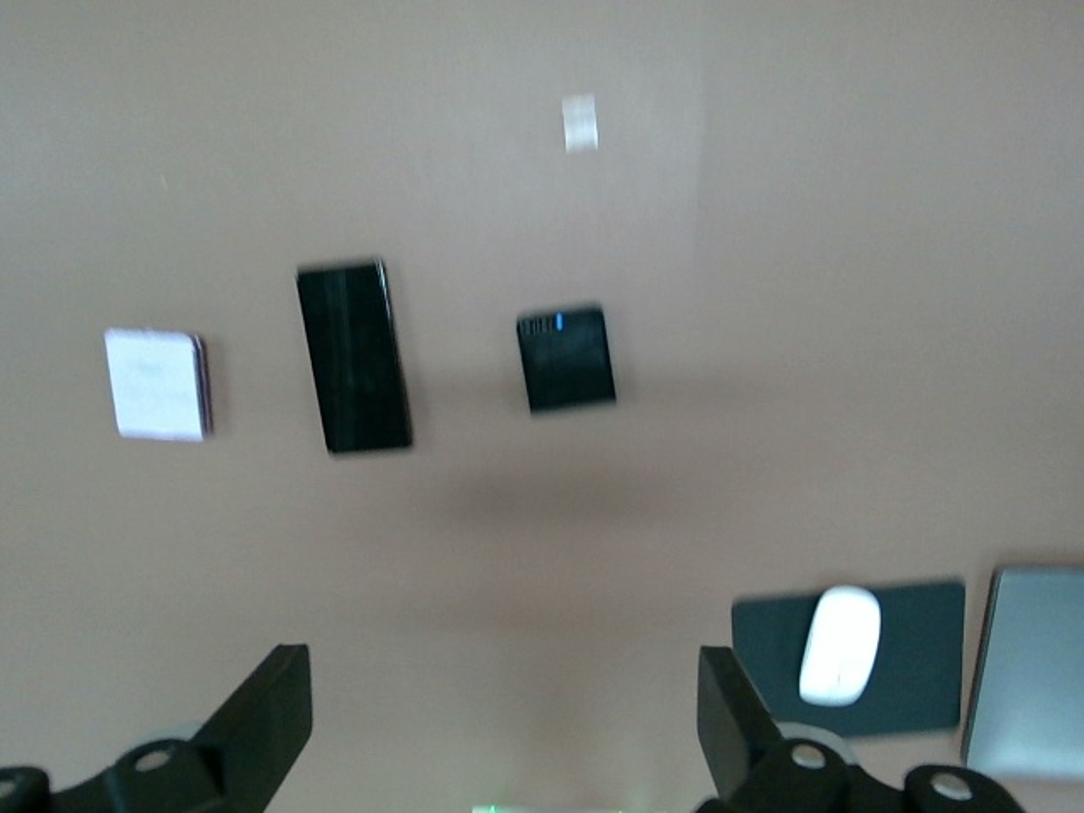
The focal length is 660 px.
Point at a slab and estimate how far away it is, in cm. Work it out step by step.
Position in the image: (356, 356)
Opposite edges: (338, 264), (371, 451)
Span in the image = √((371 − 338)² + (451 − 264)²) = 190 px
True span ≈ 15.5 cm
Depth = focal length × true span ÷ span in the image = 660 × 15.5 ÷ 190 = 53.8 cm
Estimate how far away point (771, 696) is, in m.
0.598
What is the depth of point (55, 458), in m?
0.574
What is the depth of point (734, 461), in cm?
55.6
